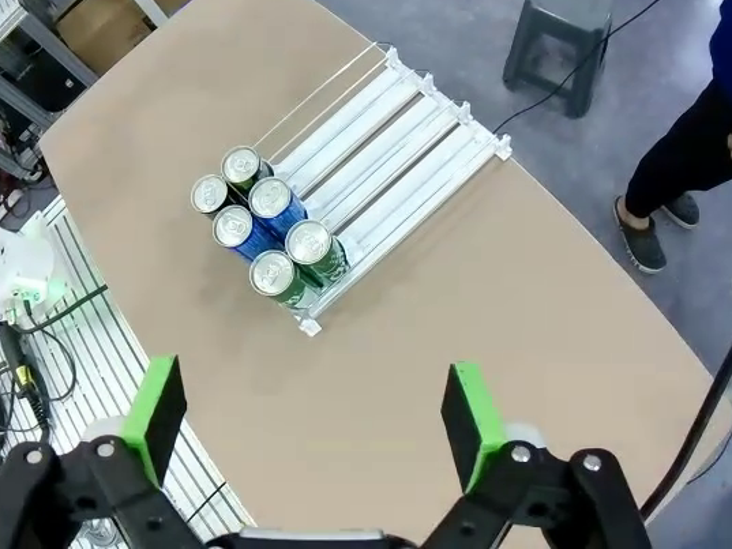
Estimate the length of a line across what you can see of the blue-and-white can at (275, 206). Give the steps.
Physical span ~ 4.7 cm
Edge pixels: (262, 220), (290, 191)
Apparent span = sqrt((290 - 262)**2 + (220 - 191)**2) = 40 px
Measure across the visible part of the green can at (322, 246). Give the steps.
Physical span ~ 4.6 cm
Edge pixels: (303, 266), (333, 236)
Apparent span = sqrt((333 - 303)**2 + (266 - 236)**2) = 42 px
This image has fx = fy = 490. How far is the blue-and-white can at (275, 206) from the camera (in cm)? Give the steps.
Depth = focal length * physical span / apparent span = 490 * 4.7 / 40 = 57.6 cm
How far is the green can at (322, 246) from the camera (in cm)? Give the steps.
Depth = focal length * physical span / apparent span = 490 * 4.6 / 42 = 53.7 cm
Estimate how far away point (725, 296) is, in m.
1.22
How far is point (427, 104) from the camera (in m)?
0.70
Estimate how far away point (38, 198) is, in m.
2.02
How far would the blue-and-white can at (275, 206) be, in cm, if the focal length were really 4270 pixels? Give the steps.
Depth = focal length * physical span / apparent span = 4270 * 4.7 / 40 = 501.7 cm
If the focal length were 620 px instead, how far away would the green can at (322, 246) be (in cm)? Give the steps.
Depth = focal length * physical span / apparent span = 620 * 4.6 / 42 = 67.9 cm
